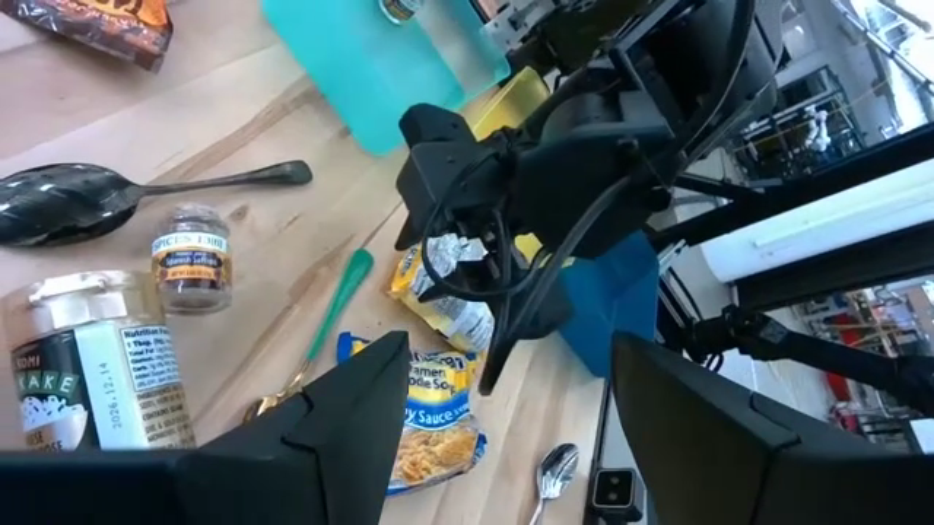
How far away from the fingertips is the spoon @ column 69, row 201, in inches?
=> The gap from the gripper tips to the spoon @ column 69, row 201 is around 10.6 in.
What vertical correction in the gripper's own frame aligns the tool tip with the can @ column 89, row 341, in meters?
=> The TCP, moving up or down in the tool frame to center on the can @ column 89, row 341, needs to go 0.042 m down.
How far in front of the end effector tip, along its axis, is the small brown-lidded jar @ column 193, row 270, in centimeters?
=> Only counting the approach direction, the small brown-lidded jar @ column 193, row 270 is forward of the fingertip plane by 14.4 cm.
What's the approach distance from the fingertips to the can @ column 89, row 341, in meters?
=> Counting only the direction the gripper points, the can @ column 89, row 341 is ahead of the jaw tips by 0.079 m.
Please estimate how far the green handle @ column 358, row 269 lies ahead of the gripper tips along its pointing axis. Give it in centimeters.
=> Looking down the gripper's axis, the fingertips are behind the green handle @ column 358, row 269 by 26.9 cm.
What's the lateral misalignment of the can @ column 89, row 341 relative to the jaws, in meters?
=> The lateral offset of the can @ column 89, row 341 from the gripper fingertips is 0.172 m left.
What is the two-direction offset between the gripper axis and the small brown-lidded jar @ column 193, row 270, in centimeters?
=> To line the gripper up with the small brown-lidded jar @ column 193, row 270 in its own frame, it should move 16.3 cm left and 3.4 cm down.
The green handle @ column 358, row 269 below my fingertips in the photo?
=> No.
